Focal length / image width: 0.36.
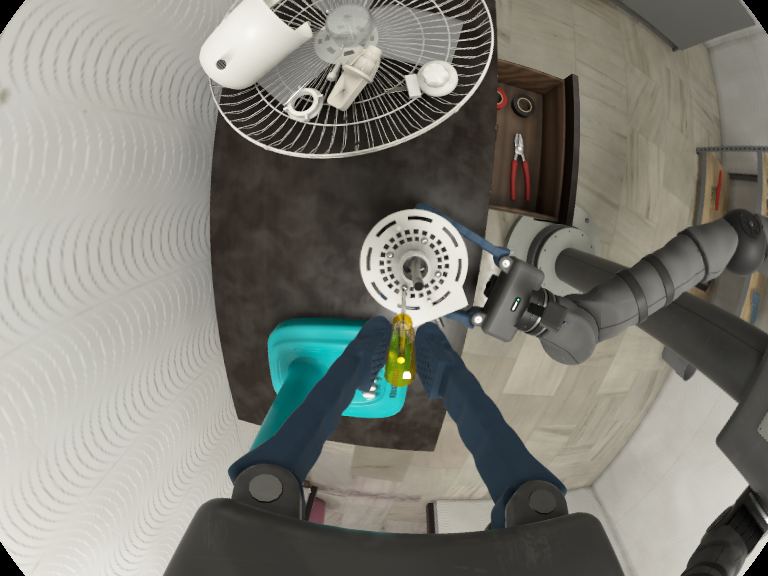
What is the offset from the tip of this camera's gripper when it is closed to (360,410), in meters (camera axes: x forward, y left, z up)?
(0.272, 0.052, -0.177)

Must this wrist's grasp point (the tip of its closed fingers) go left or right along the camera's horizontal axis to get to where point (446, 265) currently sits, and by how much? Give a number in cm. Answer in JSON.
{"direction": "right", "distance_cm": 5.9}

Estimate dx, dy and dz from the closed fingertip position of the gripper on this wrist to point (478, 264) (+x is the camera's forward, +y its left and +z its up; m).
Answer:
(0.225, -0.130, 0.069)

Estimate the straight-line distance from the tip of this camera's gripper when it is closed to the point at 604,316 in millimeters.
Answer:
291

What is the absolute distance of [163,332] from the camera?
0.451 metres

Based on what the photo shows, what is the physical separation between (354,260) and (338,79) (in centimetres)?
28.2

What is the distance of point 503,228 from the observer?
1093 millimetres

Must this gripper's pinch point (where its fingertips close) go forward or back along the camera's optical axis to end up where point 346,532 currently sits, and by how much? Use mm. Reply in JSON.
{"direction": "back", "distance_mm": 133}

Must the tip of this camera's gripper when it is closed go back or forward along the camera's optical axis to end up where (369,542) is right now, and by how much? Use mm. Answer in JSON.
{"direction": "back", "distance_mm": 135}

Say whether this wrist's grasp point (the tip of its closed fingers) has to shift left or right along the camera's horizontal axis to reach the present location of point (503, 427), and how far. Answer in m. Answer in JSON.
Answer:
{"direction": "right", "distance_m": 0.034}

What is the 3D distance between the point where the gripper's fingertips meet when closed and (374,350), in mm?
41

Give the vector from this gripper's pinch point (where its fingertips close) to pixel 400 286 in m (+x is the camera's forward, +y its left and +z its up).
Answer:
(0.110, -0.006, 0.036)

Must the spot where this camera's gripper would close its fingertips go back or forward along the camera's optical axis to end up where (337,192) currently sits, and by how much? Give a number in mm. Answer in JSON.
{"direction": "forward", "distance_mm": 207}

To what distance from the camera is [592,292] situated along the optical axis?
0.296 meters

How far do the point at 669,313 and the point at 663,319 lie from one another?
0.075 ft

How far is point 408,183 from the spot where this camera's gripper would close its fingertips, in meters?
0.269

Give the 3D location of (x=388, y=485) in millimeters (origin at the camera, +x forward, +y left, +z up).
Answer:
(1634, -32, -1410)

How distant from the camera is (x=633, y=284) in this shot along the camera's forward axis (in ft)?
0.816

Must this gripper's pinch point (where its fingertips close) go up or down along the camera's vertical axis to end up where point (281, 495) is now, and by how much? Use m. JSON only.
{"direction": "down", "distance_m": 0.018}

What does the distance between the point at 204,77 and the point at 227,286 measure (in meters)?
0.445
